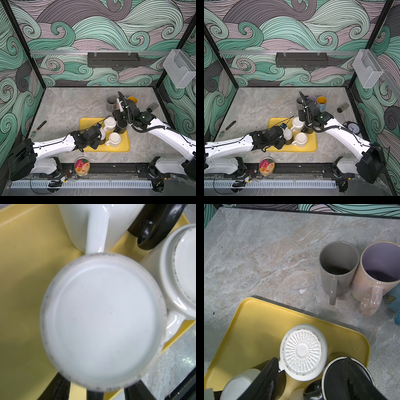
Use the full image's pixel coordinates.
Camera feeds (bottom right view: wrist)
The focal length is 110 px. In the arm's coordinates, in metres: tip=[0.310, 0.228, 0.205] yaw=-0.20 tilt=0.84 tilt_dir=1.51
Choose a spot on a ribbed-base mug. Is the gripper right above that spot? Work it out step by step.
Ribbed-base mug: at (302, 351)
Spot straight below the gripper: (318, 353)
Gap right in the picture ≈ -0.028 m
Gap up in the picture ≈ 0.003 m
Picture right, in the arm's axes = (cos(yaw), sin(yaw)) = (cos(-0.20), sin(-0.20)) = (0.980, -0.199)
Picture up, in the arm's axes = (-sin(yaw), cos(yaw)) = (0.199, 0.980)
Move = gap right × picture right + gap up × picture up = -0.028 × (0.980, -0.199) + 0.003 × (0.199, 0.980) = (-0.027, 0.009) m
New position = tip + move = (0.310, 0.228) + (-0.027, 0.009) = (0.283, 0.237) m
Length of the move = √((-0.027)² + 0.009²) = 0.028 m
Lined up (within 0.02 m)? 0.028 ≥ 0.02, so no
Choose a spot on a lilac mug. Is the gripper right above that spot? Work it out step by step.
Lilac mug: at (384, 263)
Spot straight below the gripper: (318, 353)
Gap right in the picture ≈ 0.157 m
Gap up in the picture ≈ 0.177 m
Picture right, in the arm's axes = (cos(yaw), sin(yaw)) = (cos(-0.20), sin(-0.20)) = (0.980, -0.199)
Picture up, in the arm's axes = (-sin(yaw), cos(yaw)) = (0.199, 0.980)
Move = gap right × picture right + gap up × picture up = 0.157 × (0.980, -0.199) + 0.177 × (0.199, 0.980) = (0.189, 0.142) m
New position = tip + move = (0.310, 0.228) + (0.189, 0.142) = (0.499, 0.370) m
Length of the move = √(0.189² + 0.142²) = 0.236 m
Lined up (within 0.02 m)? 0.236 ≥ 0.02, so no
